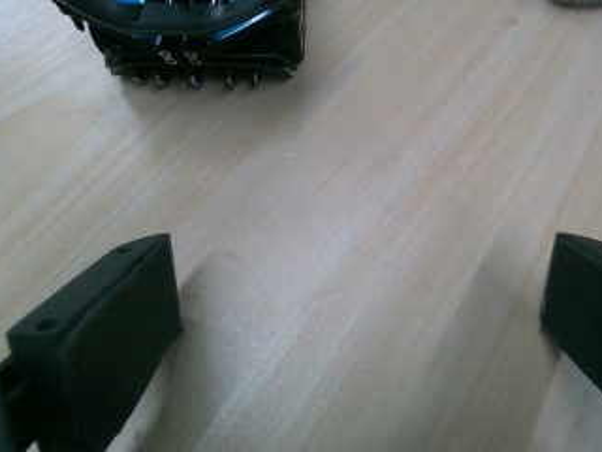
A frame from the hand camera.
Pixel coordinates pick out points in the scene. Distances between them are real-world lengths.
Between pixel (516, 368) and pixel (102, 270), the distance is 0.09 metres.
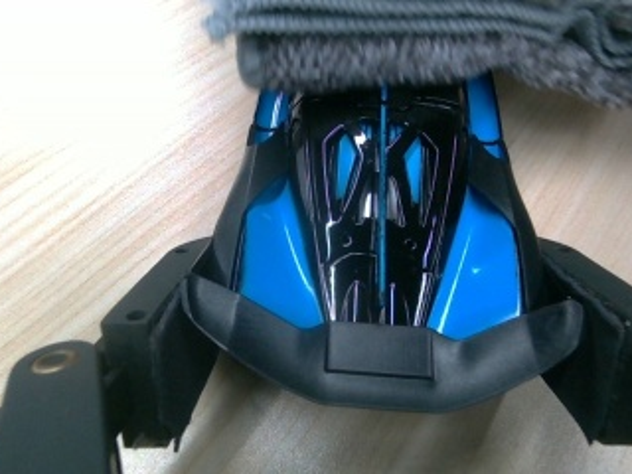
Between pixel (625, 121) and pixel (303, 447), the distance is 0.14 metres.
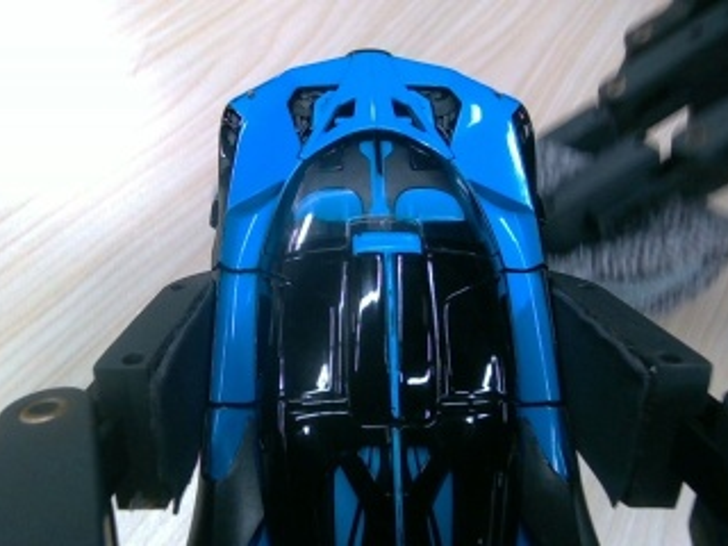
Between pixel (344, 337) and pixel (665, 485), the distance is 0.05 metres.
